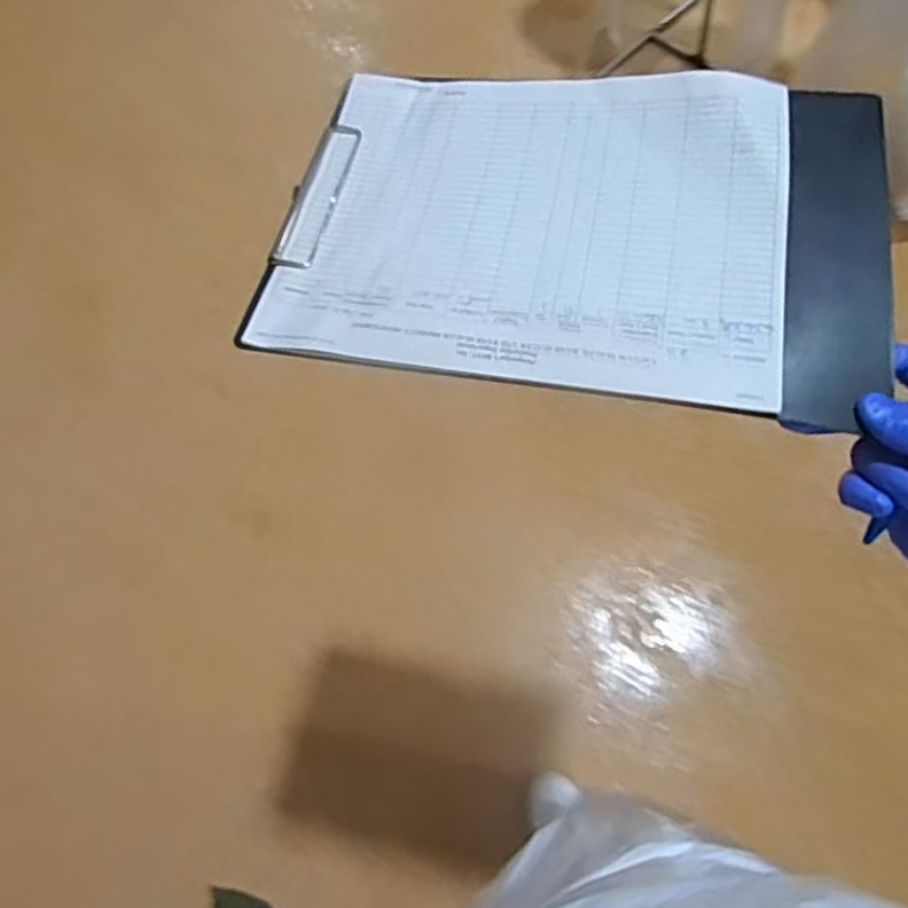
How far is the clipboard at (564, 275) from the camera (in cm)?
43.9
